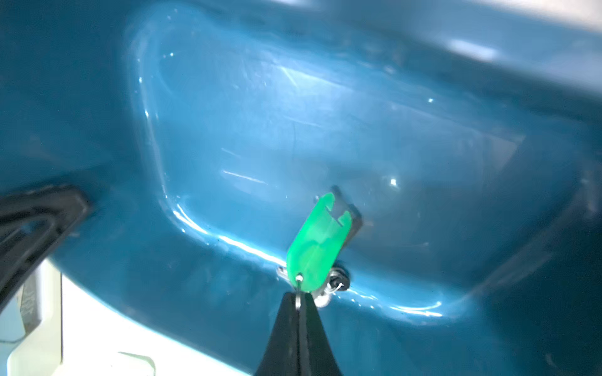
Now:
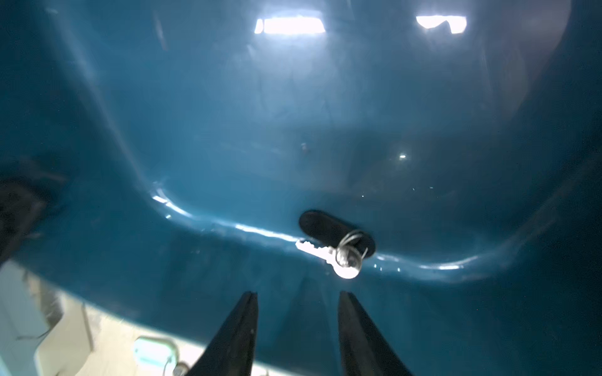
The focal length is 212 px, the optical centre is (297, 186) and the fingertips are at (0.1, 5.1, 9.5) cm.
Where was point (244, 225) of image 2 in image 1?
[245, 245]
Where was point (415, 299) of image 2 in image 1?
[385, 336]
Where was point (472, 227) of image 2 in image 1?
[439, 277]
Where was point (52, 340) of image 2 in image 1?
[26, 347]
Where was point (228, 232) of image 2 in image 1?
[230, 249]
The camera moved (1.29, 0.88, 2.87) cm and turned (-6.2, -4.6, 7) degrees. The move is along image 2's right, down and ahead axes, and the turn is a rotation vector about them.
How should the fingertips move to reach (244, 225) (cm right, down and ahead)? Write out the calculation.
In image 1: (245, 245)
Lens distortion: small
Corrected for the turn = (245, 245) rotated by (6.2, 4.6, -7) degrees = (270, 225)
Shift in x = 270 - 244 = 26 px
Pixels from centre = 270 - 297 = -27 px
Depth = (focal length * move right - pixels from centre * move ahead) / shift = (212 * 1.29 - (-27) * 2.87) / 26 = (273.48 - (-77.49)) / 26 = 350.97 / 26 = 13.5 cm
Right of the camera: about -3.4 cm
Down from the camera: about 2.3 cm
From the fingertips = (right, down, depth) - fingertips = (-3.4, 2.3, 13.5) - (0.1, 5.1, 9.5) = (-3.5, -2.8, 4.0) cm
Between the fingers? no
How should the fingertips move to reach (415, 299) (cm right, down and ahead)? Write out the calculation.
In image 1: (385, 336)
Lens distortion: small
Corrected for the turn = (385, 336) rotated by (6.2, 4.6, -7) degrees = (415, 297)
Shift in y = 297 - 299 = -2 px, too small to triangulate
Depth: about 11.8 cm
Right of the camera: about 6.6 cm
Down from the camera: about 5.9 cm
From the fingertips = (right, down, depth) - fingertips = (6.6, 5.9, 11.8) - (0.1, 5.1, 9.5) = (6.5, 0.8, 2.3) cm
Between the fingers? no
